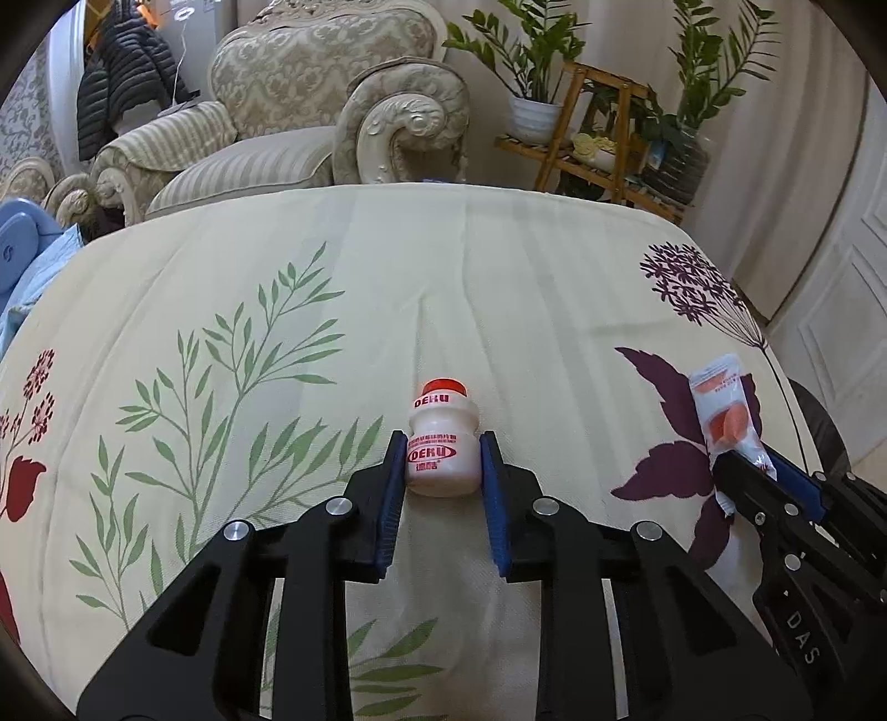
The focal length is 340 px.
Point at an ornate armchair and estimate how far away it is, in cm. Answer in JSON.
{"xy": [327, 91], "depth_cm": 97.0}
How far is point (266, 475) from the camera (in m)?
0.114
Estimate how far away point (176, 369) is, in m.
0.140
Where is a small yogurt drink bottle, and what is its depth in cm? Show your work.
Pixel: (444, 449)
Edge pixels: (410, 437), (476, 437)
Size in the image = 476 - 410 = 66 px
Physical size: about 2.2 cm
Distance from the camera = focal length * physical size / size in the image = 340 * 2.2 / 66 = 11.3 cm
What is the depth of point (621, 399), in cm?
14.4
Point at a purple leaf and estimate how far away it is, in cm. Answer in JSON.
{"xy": [676, 469], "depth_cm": 12.1}
